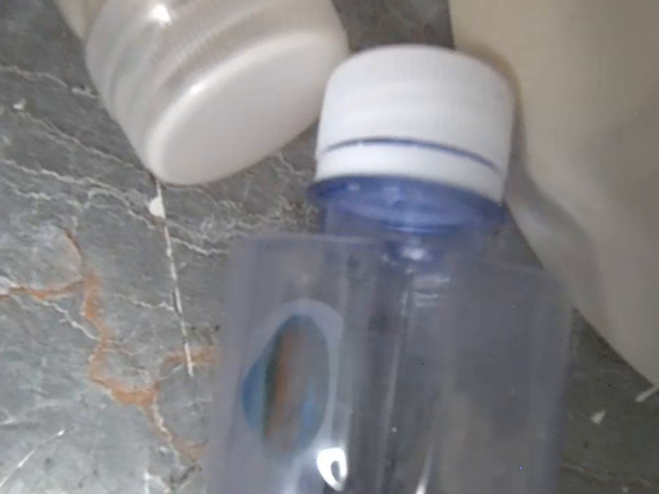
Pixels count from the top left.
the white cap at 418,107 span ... 3.0 cm
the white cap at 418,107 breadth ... 1.8 cm
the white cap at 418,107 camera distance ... 7.4 cm
